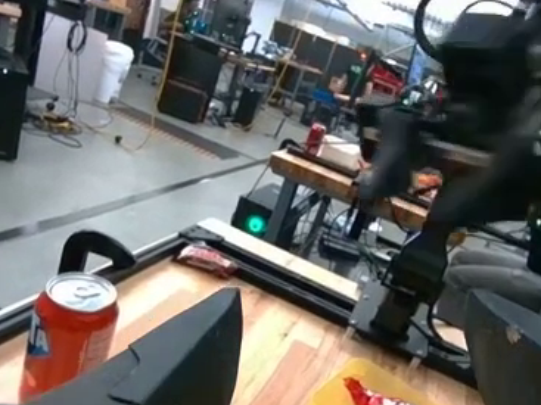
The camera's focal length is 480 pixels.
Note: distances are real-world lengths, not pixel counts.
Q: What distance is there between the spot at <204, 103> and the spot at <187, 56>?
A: 54 centimetres
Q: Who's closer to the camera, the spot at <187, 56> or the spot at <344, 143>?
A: the spot at <344, 143>
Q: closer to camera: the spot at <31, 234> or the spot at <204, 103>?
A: the spot at <31, 234>
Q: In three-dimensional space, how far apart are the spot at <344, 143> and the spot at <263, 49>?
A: 375 centimetres
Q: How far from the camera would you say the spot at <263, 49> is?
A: 552 centimetres
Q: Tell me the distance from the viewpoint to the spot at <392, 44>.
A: 513 centimetres
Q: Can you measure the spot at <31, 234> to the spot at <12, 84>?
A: 117 centimetres
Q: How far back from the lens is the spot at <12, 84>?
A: 313 centimetres
